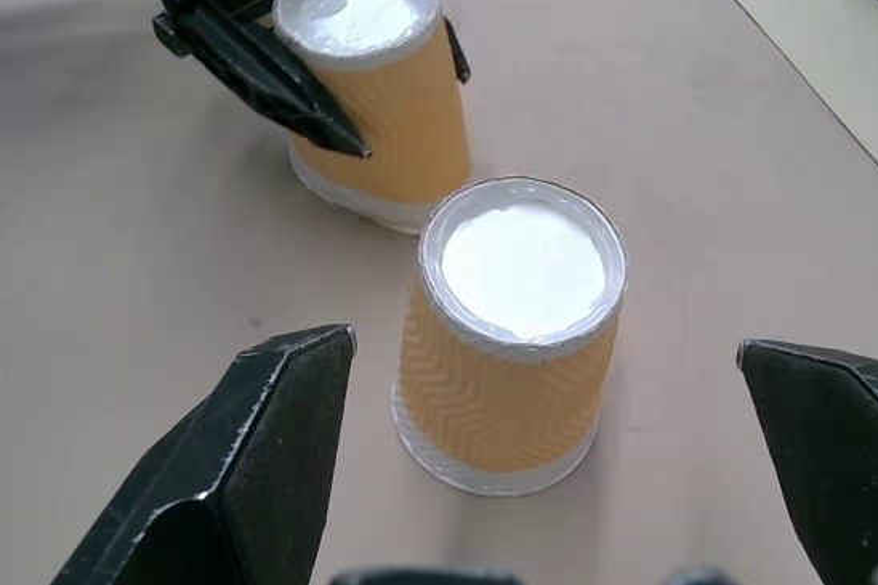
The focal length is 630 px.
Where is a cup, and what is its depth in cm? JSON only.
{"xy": [521, 281], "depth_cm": 16.2}
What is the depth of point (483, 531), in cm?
20.0
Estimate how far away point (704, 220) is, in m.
0.29
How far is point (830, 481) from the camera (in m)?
0.08
